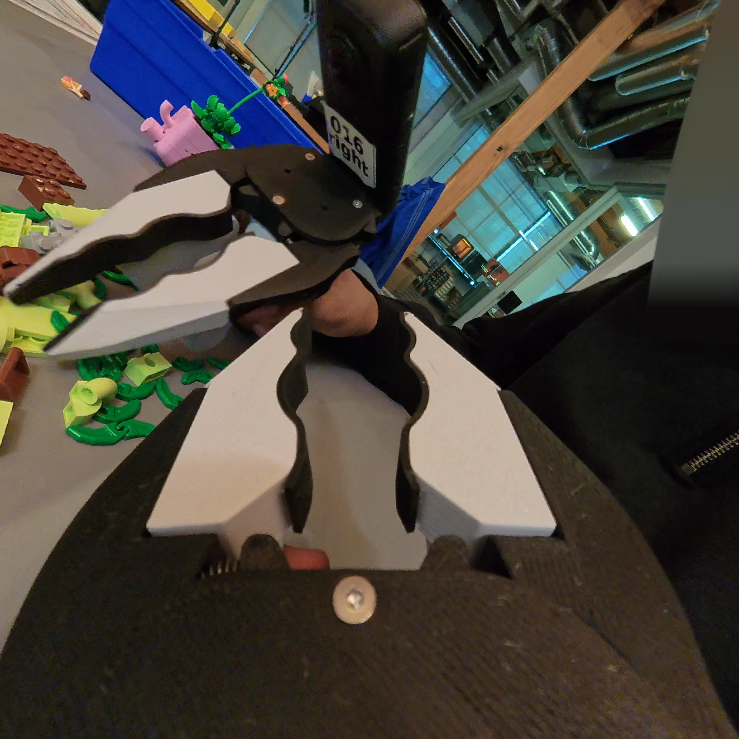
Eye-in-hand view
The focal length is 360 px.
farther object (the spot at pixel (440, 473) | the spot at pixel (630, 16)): The spot at pixel (630, 16)
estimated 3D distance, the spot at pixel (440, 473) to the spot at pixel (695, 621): 21 cm
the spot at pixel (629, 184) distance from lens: 328 cm
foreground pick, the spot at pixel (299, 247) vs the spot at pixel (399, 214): The spot at pixel (299, 247)
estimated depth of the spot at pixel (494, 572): 7 cm
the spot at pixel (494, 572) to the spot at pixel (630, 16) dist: 349 cm
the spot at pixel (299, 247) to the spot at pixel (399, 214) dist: 210 cm
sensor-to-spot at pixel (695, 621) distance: 19 cm
